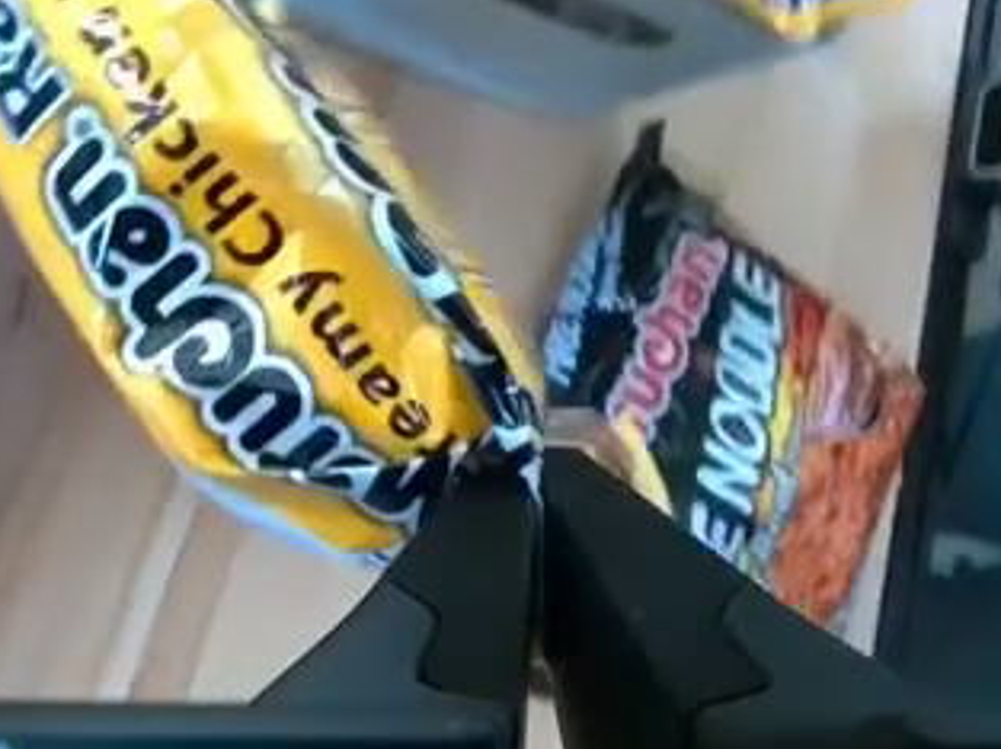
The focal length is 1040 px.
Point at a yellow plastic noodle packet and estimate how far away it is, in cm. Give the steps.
Position in the image: (289, 321)
Edge pixels: (10, 210), (261, 33)
Span in the image = √((261 - 10)² + (210 - 33)²) = 307 px
Physical span ≈ 2.9 cm
Depth = focal length × physical span / span in the image = 1040 × 2.9 / 307 = 9.8 cm
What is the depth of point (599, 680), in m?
0.08
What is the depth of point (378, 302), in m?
0.09
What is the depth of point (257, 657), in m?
0.23
